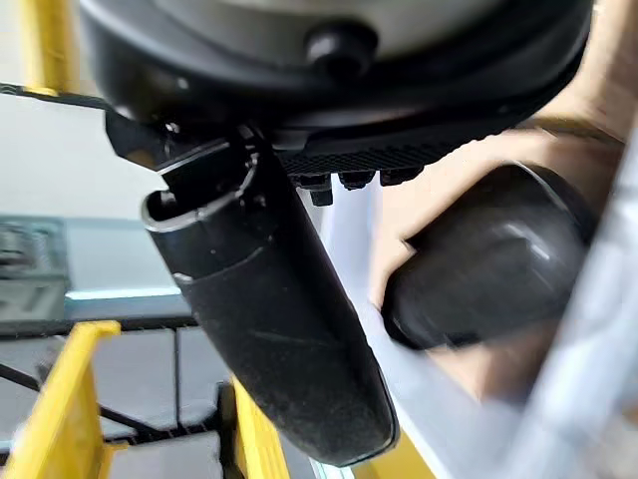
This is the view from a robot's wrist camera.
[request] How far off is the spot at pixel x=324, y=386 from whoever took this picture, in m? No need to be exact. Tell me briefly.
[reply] Maybe 0.08m.
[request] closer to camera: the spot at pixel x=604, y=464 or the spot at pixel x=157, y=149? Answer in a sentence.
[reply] I'd say the spot at pixel x=157, y=149.
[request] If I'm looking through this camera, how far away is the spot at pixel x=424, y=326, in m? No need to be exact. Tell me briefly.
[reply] 0.37m from the camera.
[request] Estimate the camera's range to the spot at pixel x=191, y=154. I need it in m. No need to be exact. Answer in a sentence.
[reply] Its depth is about 0.06m.
